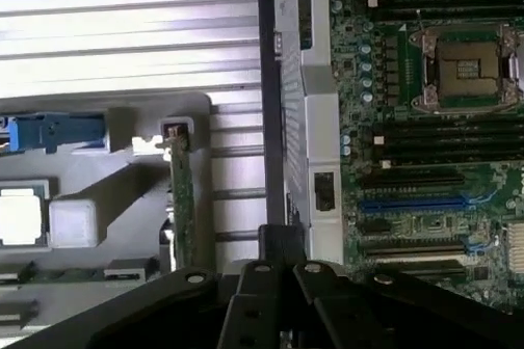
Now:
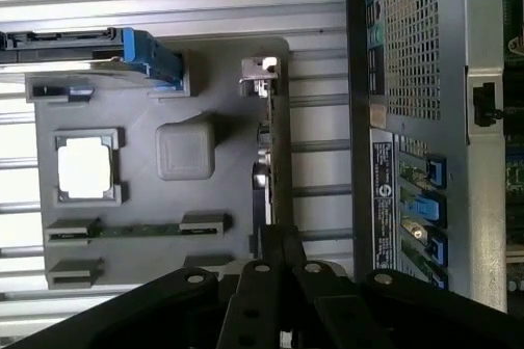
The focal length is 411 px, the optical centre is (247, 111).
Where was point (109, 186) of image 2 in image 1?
[41, 233]
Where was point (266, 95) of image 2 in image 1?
[170, 158]
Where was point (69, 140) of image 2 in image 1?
[3, 191]
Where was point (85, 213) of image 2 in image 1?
[19, 258]
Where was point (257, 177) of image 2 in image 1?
[165, 232]
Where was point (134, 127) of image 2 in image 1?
[65, 177]
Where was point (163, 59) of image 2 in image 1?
[69, 130]
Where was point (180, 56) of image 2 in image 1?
[101, 117]
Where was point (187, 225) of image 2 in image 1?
[112, 271]
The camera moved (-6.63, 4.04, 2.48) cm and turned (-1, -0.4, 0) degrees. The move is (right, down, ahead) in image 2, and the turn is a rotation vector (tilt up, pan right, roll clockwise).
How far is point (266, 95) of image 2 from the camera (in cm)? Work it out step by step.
In image 1: (170, 158)
Lens distortion: small
Corrected for the turn = (170, 158) rotated by (1, 0.4, 0) degrees = (173, 151)
Parallax in x = 173 - 266 = -93 px
Pixels from centre = 173 - 247 = -74 px
Depth = (focal length * move right - pixels from centre * move ahead) / parallax = (411 * (-6.63) - (-74) * 2.48) / (-93) = (-2724.93 - (-183.52)) / (-93) = -2541.41 / (-93) = 27.3 cm
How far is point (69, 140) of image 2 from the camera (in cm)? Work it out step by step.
In image 1: (3, 191)
Lens distortion: small
Corrected for the turn = (3, 191) rotated by (1, 0.4, 0) degrees = (8, 183)
Parallax in x = 8 - 69 = -61 px
Pixels from centre = 8 - 247 = -239 px
Depth = (focal length * move right - pixels from centre * move ahead) / parallax = (411 * (-6.63) - (-239) * 2.48) / (-61) = (-2724.93 - (-592.72)) / (-61) = -2132.21 / (-61) = 35.0 cm
